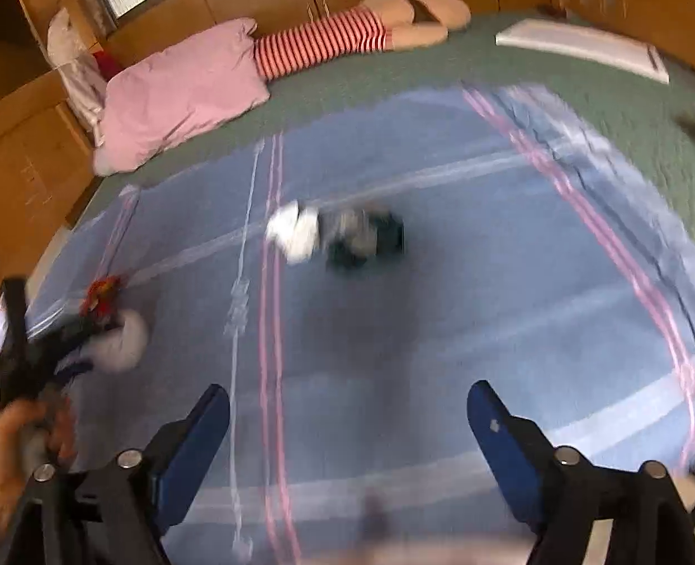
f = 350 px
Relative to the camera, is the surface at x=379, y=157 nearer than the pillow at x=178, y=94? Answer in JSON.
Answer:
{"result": true}
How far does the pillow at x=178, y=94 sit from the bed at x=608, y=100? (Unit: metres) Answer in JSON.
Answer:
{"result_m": 0.994}
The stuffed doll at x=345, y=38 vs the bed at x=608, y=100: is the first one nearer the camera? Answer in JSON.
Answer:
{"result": false}
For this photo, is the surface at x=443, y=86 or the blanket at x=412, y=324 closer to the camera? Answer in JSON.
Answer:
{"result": "blanket at x=412, y=324"}
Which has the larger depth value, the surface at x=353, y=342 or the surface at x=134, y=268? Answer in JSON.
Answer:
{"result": "surface at x=134, y=268"}
